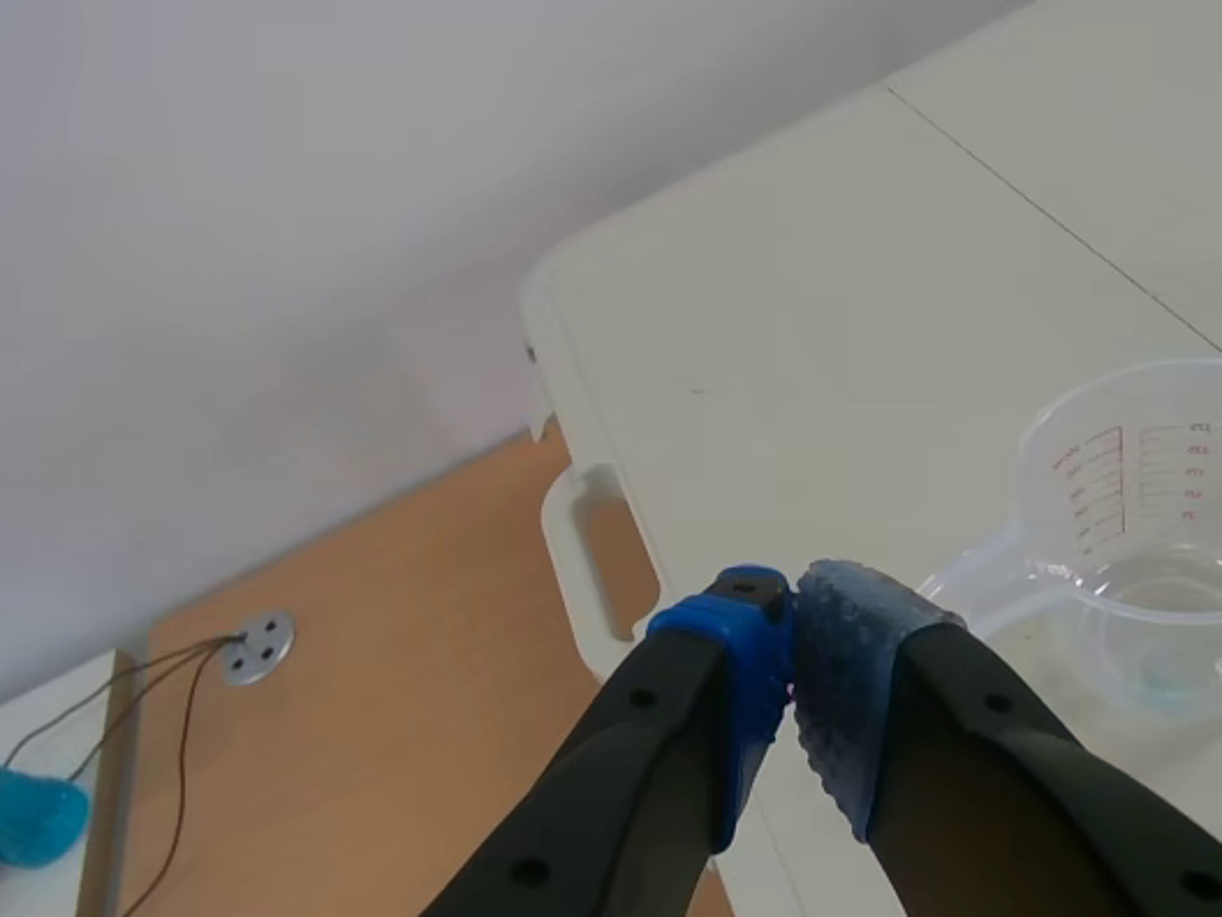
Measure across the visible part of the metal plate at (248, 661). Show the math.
Actual span ~ 7.3 cm
Opposite edges: (228, 682), (288, 615)
Span in the image = sqrt((288 - 228)**2 + (682 - 615)**2) = 90 px
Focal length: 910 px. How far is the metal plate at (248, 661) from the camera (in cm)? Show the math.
Distance from the camera = focal length * actual span / span in the image = 910 * 7.3 / 90 = 73.8 cm
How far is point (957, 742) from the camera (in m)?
0.085
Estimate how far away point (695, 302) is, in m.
0.506
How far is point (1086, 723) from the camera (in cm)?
30.4
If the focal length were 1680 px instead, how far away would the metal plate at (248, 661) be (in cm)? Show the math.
Distance from the camera = focal length * actual span / span in the image = 1680 * 7.3 / 90 = 136.3 cm
